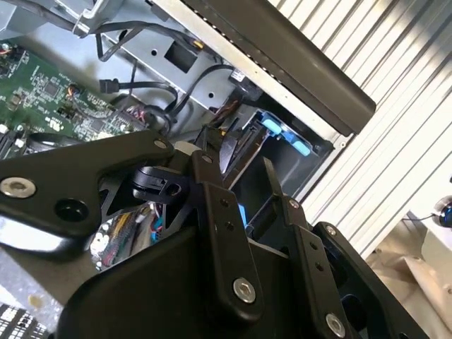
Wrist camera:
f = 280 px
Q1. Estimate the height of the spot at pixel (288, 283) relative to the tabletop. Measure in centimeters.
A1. Its height is 29.4 cm.

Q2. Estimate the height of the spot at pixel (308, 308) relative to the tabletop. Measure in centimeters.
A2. Its height is 30.7 cm.

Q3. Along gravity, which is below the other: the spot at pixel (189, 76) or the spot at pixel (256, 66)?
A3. It's the spot at pixel (189, 76).

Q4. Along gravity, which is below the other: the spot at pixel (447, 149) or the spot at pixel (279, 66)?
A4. It's the spot at pixel (447, 149).

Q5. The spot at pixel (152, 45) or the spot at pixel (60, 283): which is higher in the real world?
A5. The spot at pixel (60, 283) is higher.

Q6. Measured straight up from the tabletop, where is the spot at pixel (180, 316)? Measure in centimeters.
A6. It's 31.0 cm up.

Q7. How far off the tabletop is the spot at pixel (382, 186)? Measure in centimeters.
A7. It's 0.0 cm up.

